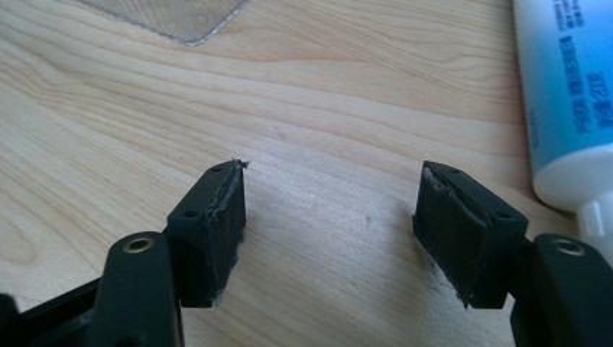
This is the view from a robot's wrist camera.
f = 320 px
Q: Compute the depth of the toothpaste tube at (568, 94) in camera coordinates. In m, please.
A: Approximately 0.099 m.
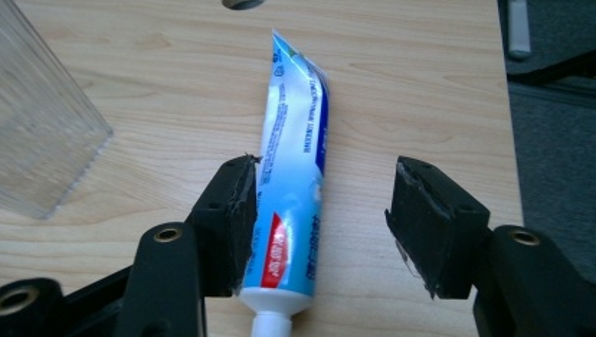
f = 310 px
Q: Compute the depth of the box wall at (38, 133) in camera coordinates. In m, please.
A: Approximately 0.184 m.
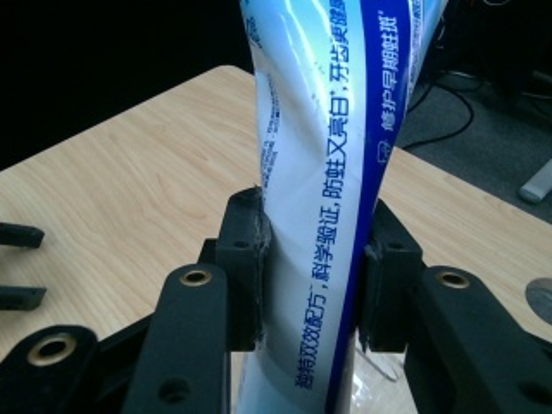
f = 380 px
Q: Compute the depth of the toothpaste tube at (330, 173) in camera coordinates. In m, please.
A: Approximately 0.073 m.
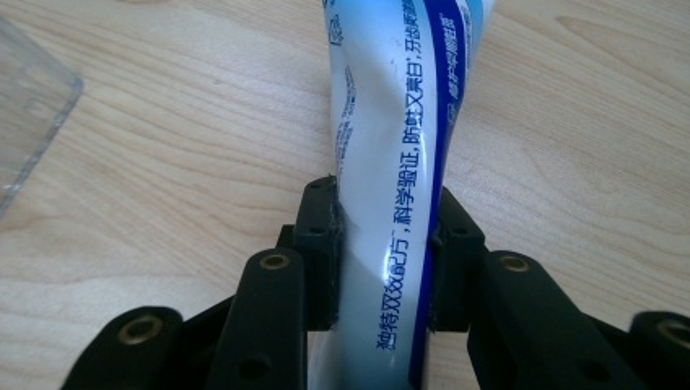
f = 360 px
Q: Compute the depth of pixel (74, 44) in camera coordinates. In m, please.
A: Approximately 0.141 m.
